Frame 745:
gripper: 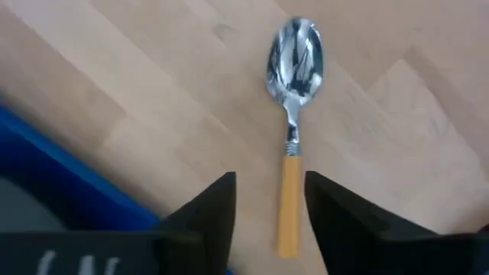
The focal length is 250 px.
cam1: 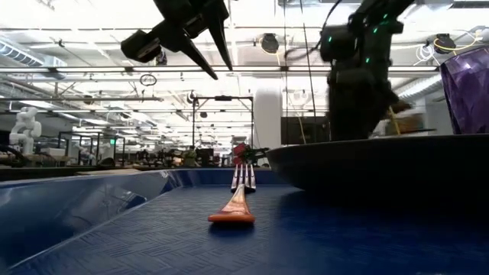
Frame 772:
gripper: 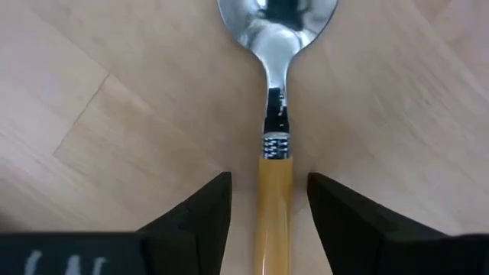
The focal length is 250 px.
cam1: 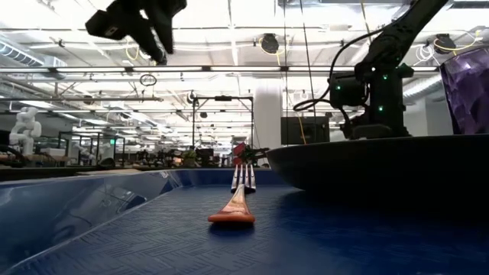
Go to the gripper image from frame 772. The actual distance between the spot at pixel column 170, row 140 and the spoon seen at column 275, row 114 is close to 0.04 m.
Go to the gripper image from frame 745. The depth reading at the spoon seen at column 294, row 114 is 0.19 m.
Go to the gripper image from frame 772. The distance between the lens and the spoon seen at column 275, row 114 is 0.09 m.
